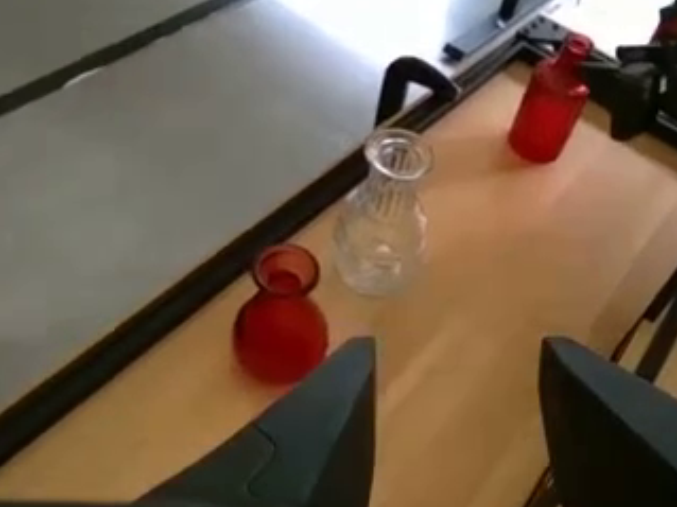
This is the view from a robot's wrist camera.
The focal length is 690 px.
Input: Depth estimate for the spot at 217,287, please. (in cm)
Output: 53.9 centimeters.
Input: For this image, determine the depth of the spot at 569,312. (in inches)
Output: It's 22.5 inches away.
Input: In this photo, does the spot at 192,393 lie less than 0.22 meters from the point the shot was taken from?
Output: nope
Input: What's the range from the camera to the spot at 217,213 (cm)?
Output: I'd say 171.6 centimeters.
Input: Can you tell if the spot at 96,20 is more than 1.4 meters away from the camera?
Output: yep
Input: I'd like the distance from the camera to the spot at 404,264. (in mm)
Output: I'd estimate 529 millimeters.
